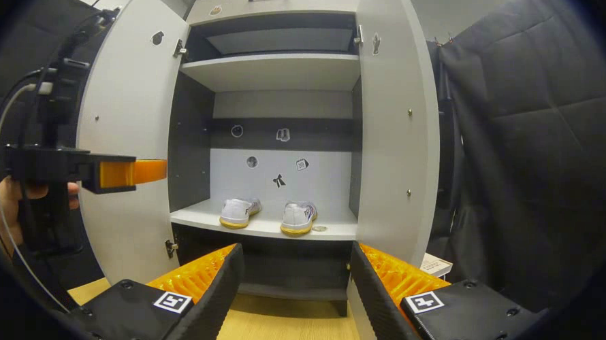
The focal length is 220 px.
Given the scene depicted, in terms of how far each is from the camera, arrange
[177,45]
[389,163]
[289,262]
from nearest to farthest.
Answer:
[389,163], [177,45], [289,262]

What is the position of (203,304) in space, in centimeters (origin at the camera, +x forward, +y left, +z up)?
(7.2, 4.3, -7.0)

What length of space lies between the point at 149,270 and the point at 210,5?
819 mm

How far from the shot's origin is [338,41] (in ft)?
1.896

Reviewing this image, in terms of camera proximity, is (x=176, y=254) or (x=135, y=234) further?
(x=176, y=254)

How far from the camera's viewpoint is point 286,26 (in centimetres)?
49.7

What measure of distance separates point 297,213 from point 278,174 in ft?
0.999

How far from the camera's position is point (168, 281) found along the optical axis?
0.278ft

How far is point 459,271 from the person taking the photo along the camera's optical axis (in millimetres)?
789

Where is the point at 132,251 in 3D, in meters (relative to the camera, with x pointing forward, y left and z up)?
(0.317, 0.350, -0.202)

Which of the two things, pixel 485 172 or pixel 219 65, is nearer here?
pixel 219 65

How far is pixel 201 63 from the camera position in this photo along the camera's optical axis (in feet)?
1.501

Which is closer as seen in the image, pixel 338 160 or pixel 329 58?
pixel 329 58

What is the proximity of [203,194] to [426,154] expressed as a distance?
686 millimetres

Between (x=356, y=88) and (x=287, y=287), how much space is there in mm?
658

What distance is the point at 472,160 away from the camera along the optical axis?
80.7 centimetres

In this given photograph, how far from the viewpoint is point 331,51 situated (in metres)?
0.645

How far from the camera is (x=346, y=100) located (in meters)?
0.696

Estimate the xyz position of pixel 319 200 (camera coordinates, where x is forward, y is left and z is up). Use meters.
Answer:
(0.724, -0.054, -0.116)

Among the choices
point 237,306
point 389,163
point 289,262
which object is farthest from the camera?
point 289,262

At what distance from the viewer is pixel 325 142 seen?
0.710 m

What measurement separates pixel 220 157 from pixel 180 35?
0.478 meters

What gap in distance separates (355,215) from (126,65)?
696mm
